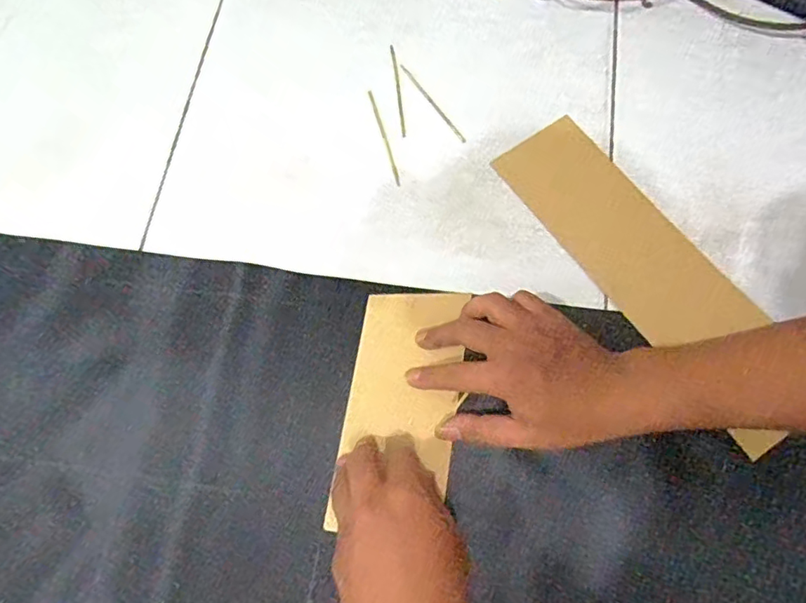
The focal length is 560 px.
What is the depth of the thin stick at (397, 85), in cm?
53.4
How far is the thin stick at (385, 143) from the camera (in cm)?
51.8
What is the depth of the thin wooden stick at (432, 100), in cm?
53.0
